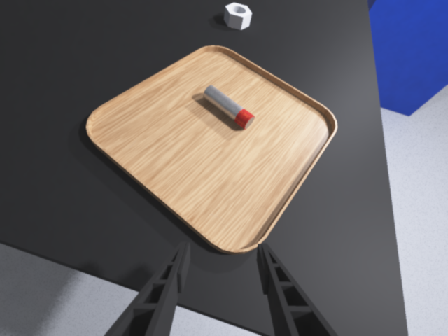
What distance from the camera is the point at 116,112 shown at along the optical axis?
0.247 meters

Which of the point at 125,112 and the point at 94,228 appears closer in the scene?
the point at 94,228

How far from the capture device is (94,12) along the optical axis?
34.1 centimetres

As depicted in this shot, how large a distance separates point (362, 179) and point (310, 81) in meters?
0.164

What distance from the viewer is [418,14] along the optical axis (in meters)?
1.125

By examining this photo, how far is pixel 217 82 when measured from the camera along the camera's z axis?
29.6 centimetres

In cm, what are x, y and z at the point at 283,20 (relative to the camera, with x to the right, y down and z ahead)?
(10.9, -27.0, 41.3)

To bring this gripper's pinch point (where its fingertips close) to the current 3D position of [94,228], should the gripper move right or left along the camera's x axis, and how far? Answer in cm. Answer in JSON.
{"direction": "left", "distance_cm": 10.7}

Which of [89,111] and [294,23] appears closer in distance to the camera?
[89,111]

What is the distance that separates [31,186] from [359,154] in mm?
342

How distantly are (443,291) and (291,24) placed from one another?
129.3cm

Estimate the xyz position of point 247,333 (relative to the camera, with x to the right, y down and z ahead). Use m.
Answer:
(0.084, 0.592, 0.805)

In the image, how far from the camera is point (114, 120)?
0.791 feet

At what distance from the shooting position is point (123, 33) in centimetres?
32.5

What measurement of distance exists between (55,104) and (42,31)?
0.466 feet

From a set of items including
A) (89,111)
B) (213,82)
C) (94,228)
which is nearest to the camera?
(94,228)

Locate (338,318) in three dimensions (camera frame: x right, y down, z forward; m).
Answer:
(0.091, 0.120, 0.179)

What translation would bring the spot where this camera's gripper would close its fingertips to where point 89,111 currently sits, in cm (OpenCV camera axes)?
(-14.7, -10.8, 12.0)

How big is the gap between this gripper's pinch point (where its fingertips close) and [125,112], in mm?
196

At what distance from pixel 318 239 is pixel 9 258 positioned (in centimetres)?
108.6

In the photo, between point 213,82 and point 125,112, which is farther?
point 213,82

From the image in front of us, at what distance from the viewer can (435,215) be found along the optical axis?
118.4cm

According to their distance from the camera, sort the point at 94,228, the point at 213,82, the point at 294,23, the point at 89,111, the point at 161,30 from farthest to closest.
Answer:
the point at 294,23 > the point at 161,30 > the point at 213,82 > the point at 89,111 > the point at 94,228

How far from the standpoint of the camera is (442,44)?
1.192 m

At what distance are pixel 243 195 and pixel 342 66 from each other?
29.6 centimetres

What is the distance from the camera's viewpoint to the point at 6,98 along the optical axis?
0.783 feet
